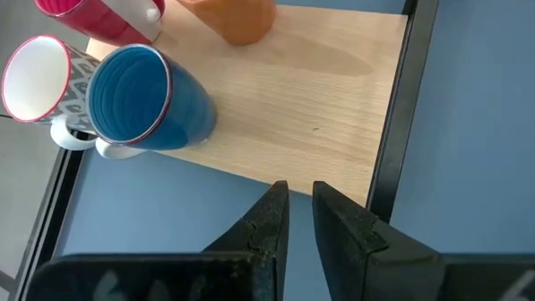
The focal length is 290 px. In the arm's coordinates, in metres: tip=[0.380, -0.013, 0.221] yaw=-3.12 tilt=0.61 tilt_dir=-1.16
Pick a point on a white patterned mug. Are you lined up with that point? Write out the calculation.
White patterned mug: at (38, 81)
Going straight down, the gripper lands at: (337, 201)
Error right in the image ≈ -0.277 m
Error up in the image ≈ 0.119 m
Image right, in the arm's axes = (cos(yaw), sin(yaw)) = (cos(-3.12), sin(-3.12)) = (-1.000, -0.022)
Image up, in the arm's axes = (-sin(yaw), cos(yaw)) = (0.022, -1.000)
Move = error right * image right + error up * image up = -0.277 * (-1.000, -0.022) + 0.119 * (0.022, -1.000) = (0.280, -0.113) m
New position = tip + move = (0.380, -0.013) + (0.280, -0.113) = (0.660, -0.126) m
Distance to move = sqrt(0.280^2 + (-0.113)^2) = 0.302 m
Lined up (within 0.02 m)? 0.302 >= 0.02, so no
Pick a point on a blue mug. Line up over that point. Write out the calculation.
Blue mug: at (146, 99)
Going straight down, the gripper lands at: (337, 201)
Error right in the image ≈ -0.183 m
Error up in the image ≈ 0.104 m
Image right, in the arm's axes = (cos(yaw), sin(yaw)) = (cos(-3.12), sin(-3.12)) = (-1.000, -0.022)
Image up, in the arm's axes = (-sin(yaw), cos(yaw)) = (0.022, -1.000)
Move = error right * image right + error up * image up = -0.183 * (-1.000, -0.022) + 0.104 * (0.022, -1.000) = (0.185, -0.100) m
New position = tip + move = (0.380, -0.013) + (0.185, -0.100) = (0.565, -0.113) m
Distance to move = sqrt(0.185^2 + (-0.100)^2) = 0.210 m
Lined up before moving (within 0.02 m)? 0.210 >= 0.02, so no
